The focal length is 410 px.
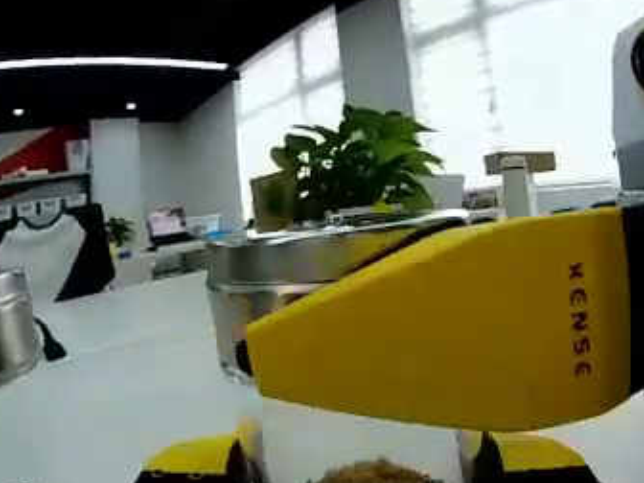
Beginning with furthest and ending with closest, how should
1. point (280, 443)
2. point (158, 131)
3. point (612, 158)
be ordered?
point (158, 131) > point (612, 158) > point (280, 443)

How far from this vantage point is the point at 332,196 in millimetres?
879

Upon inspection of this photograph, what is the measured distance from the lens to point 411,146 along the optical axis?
2.712 feet

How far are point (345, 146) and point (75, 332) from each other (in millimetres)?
653

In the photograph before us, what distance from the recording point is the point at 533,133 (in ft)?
6.642

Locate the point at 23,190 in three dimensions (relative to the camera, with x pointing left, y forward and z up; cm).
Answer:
(362.8, 386.6, 64.3)

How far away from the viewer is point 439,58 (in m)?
2.406

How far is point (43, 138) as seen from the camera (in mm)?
4108

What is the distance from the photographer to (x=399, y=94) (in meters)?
2.644

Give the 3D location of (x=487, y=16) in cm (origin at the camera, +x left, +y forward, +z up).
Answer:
(-99.4, 208.8, 143.2)

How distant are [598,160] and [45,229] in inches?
96.44

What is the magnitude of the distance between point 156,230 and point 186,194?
7.884ft

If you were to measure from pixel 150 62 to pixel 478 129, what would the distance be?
2.977 meters

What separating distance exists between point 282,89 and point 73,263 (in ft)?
10.297

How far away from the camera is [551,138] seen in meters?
1.954

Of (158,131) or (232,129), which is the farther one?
(158,131)

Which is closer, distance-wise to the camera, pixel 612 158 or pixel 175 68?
pixel 612 158

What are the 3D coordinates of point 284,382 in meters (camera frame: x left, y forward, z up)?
(0.005, 0.045, -0.016)

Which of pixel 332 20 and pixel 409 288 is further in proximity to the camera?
pixel 332 20

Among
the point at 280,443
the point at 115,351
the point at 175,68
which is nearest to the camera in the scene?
the point at 280,443

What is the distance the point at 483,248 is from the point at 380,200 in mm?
830

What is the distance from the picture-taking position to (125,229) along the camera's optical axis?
2.916 metres

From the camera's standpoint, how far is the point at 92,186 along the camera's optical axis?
4.398 meters
